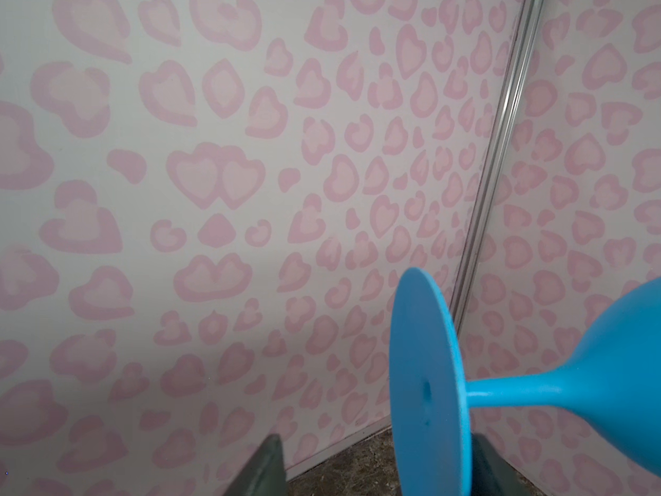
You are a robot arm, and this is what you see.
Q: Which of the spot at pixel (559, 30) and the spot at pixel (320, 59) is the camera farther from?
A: the spot at pixel (559, 30)
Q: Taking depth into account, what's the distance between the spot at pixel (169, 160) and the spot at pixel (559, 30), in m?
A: 0.762 m
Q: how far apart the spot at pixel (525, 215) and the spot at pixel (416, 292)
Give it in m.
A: 0.765 m
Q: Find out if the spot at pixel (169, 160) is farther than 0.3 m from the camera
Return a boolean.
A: true
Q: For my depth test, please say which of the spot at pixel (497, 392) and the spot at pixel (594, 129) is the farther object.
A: the spot at pixel (594, 129)
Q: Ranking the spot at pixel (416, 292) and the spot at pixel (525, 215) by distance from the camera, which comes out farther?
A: the spot at pixel (525, 215)
